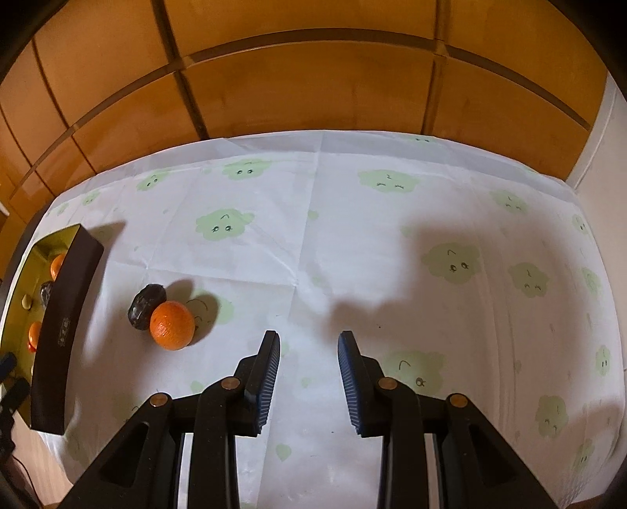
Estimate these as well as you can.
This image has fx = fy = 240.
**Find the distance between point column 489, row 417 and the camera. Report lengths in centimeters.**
Approximately 12.7 centimeters.

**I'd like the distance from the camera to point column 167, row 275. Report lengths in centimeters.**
Approximately 21.7 centimeters.

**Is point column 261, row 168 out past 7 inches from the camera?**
Yes.

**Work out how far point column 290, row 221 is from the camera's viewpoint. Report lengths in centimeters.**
Approximately 23.6 centimeters.

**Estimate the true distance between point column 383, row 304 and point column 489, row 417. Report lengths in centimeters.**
Approximately 13.9 centimeters.

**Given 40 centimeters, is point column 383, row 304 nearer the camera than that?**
Yes.

